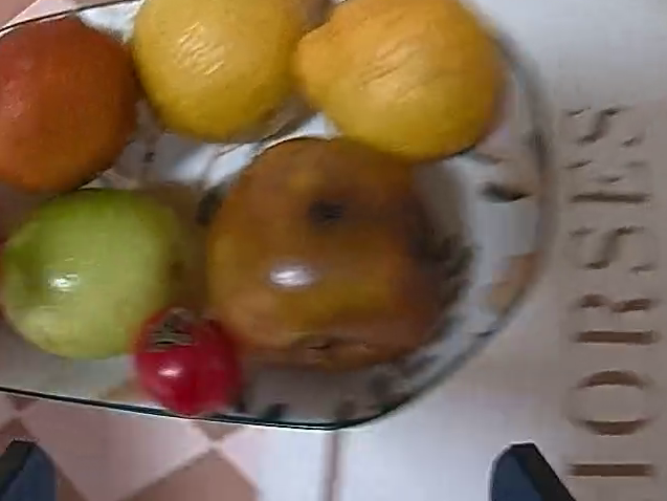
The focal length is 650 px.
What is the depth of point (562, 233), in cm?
19.8
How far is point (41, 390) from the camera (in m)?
0.204
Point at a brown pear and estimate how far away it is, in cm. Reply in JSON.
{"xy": [324, 271], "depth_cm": 14.3}
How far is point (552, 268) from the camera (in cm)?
19.6
